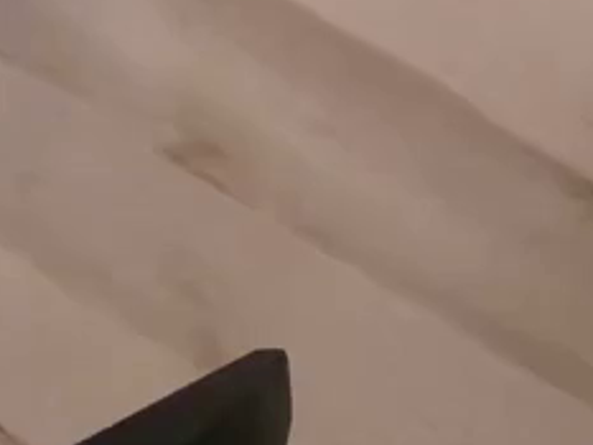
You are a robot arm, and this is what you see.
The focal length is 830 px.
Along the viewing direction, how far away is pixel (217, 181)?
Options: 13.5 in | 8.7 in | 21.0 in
8.7 in
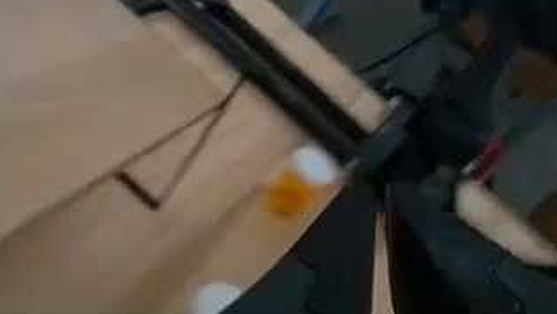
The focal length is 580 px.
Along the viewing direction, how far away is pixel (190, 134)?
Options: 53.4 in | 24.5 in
24.5 in
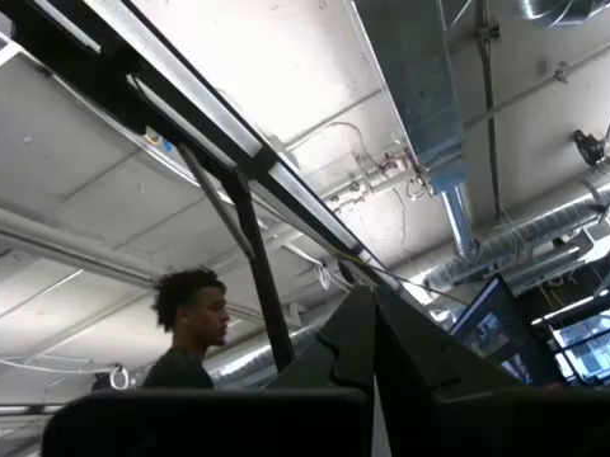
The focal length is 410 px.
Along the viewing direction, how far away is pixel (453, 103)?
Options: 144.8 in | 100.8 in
100.8 in
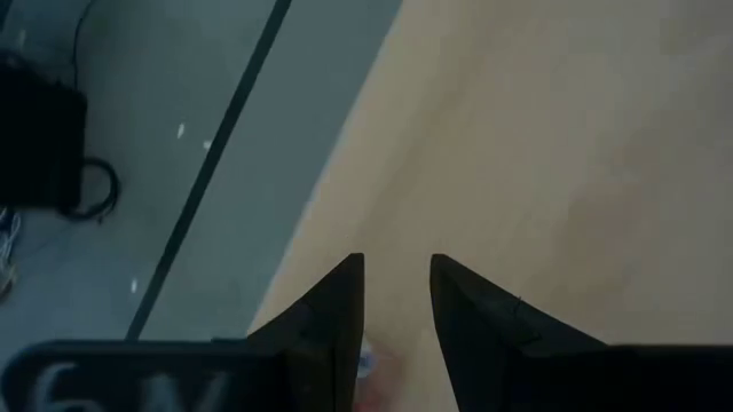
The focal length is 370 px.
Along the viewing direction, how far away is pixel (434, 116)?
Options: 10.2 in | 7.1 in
7.1 in
